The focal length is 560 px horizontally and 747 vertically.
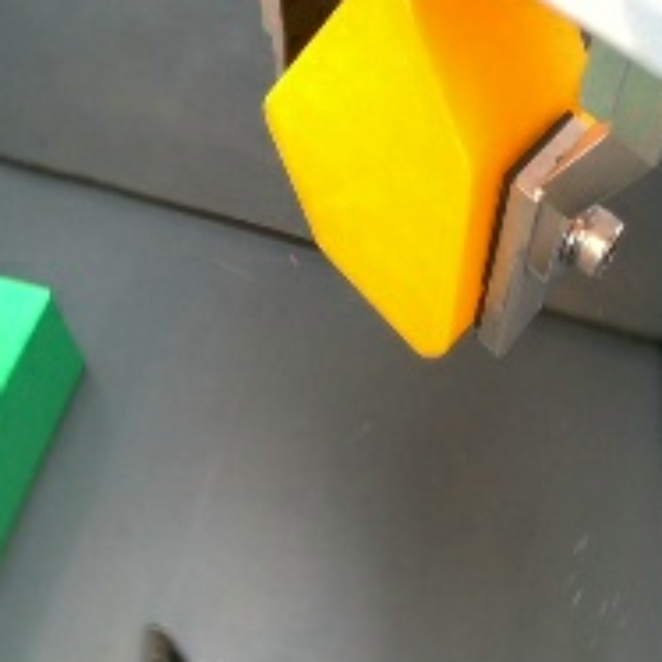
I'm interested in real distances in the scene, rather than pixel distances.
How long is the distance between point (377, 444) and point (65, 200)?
0.264m

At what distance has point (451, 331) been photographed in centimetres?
13.1

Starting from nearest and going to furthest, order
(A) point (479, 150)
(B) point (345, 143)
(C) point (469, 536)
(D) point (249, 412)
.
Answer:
(A) point (479, 150) → (B) point (345, 143) → (C) point (469, 536) → (D) point (249, 412)

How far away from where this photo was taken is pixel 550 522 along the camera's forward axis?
285mm

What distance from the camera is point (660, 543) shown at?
27.8 centimetres

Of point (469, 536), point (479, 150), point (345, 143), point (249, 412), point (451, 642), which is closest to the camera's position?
point (479, 150)

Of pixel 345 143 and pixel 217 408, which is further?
pixel 217 408

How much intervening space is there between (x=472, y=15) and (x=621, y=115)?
0.031m

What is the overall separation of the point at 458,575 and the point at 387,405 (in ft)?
0.267

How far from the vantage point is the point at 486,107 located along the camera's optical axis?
0.104 metres

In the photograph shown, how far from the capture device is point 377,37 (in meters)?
0.107

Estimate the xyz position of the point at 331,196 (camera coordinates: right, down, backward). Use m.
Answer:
(0.000, -0.026, -0.144)

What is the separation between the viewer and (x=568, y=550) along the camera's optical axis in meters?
0.278

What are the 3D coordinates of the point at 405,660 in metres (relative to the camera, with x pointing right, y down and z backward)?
(0.035, 0.116, -0.258)

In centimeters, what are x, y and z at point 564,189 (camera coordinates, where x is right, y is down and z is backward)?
(4.4, -2.0, -10.2)

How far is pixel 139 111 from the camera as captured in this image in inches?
15.27

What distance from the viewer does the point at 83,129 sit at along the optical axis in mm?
401

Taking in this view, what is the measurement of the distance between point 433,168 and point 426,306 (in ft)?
0.100

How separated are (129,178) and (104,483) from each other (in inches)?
6.73

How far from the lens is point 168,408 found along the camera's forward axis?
325 millimetres

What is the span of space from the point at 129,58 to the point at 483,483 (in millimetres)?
311

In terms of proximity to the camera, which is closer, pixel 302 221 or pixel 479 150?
pixel 479 150

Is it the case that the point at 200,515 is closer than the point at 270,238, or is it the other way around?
the point at 200,515
